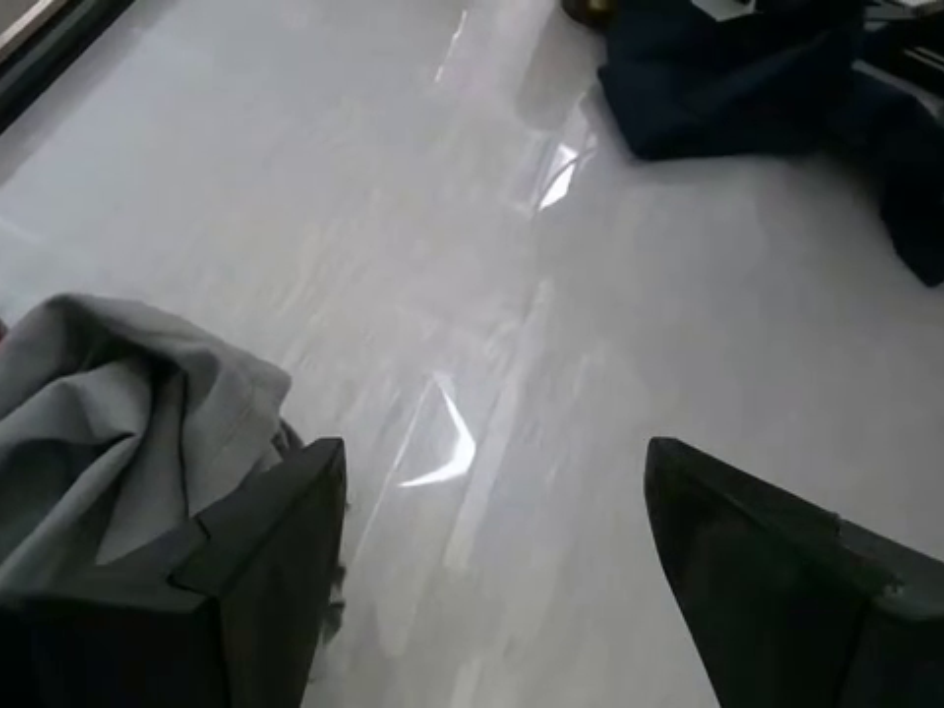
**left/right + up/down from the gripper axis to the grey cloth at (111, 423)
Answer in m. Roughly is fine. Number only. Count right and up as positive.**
(-0.12, -0.04)

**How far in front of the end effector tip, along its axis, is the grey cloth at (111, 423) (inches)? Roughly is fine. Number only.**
4

